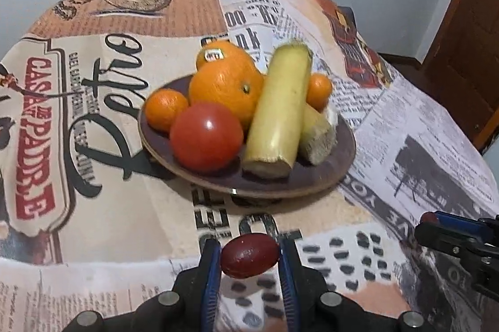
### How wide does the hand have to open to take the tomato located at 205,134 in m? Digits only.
0.049

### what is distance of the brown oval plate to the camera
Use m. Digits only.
0.200

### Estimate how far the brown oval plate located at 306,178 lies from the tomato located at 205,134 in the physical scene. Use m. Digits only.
0.082

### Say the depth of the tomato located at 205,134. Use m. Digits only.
0.169

